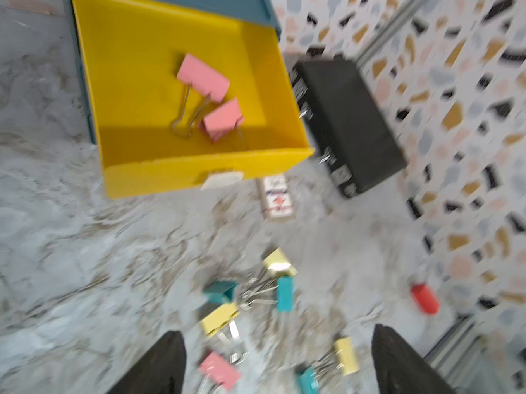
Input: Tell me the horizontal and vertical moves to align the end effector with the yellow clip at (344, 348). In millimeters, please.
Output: 111 millimetres to the right, then 328 millimetres down
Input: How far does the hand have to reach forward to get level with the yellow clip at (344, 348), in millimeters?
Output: about 220 millimetres
